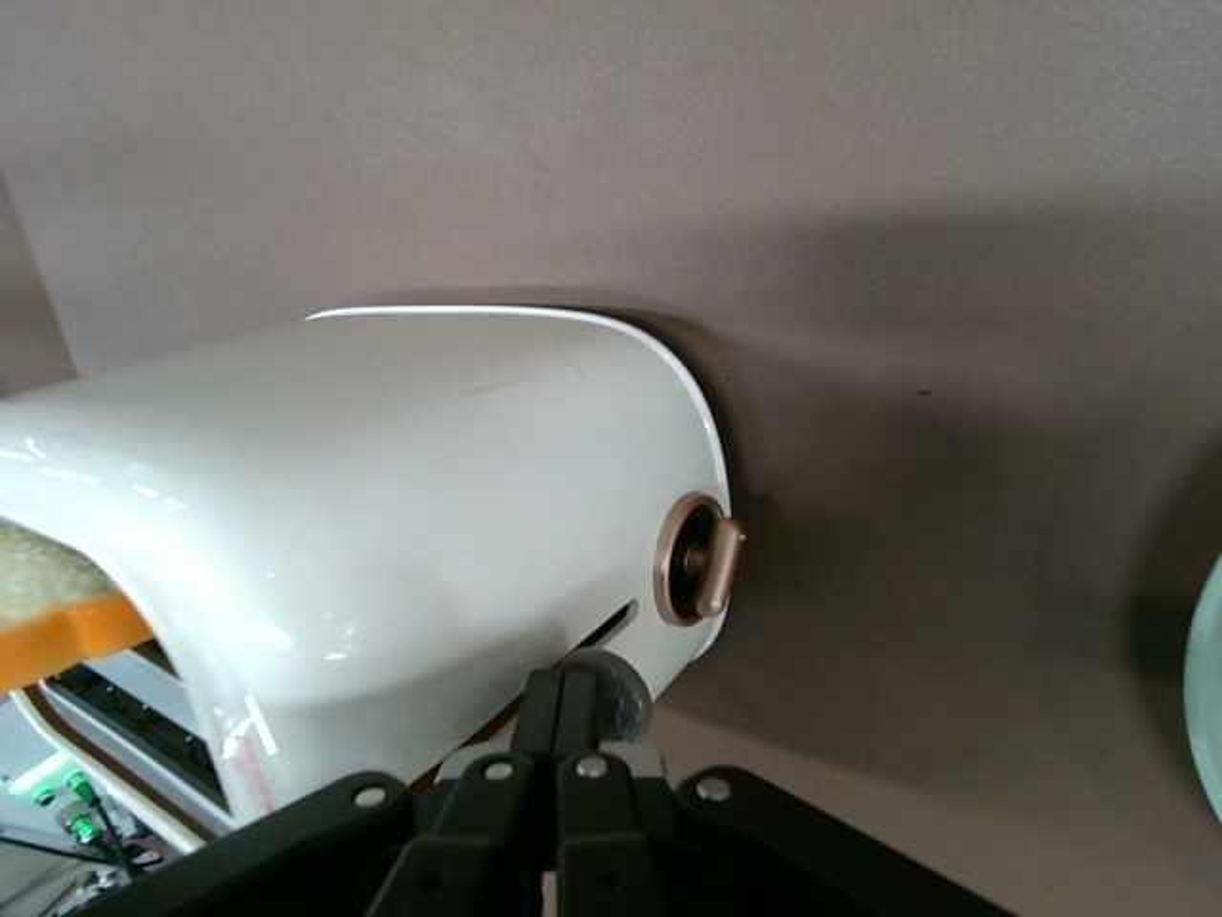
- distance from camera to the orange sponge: 161 mm
